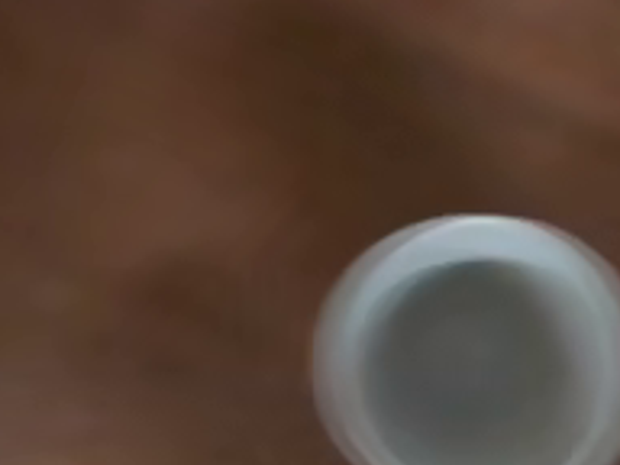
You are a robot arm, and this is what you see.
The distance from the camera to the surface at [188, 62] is 37.4 cm.
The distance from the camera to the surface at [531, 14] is 36.3 cm.
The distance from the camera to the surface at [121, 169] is 37.1 cm.
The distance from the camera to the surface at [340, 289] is 36.0 cm.
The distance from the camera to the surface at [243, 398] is 35.8 cm.
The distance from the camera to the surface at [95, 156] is 37.3 cm.
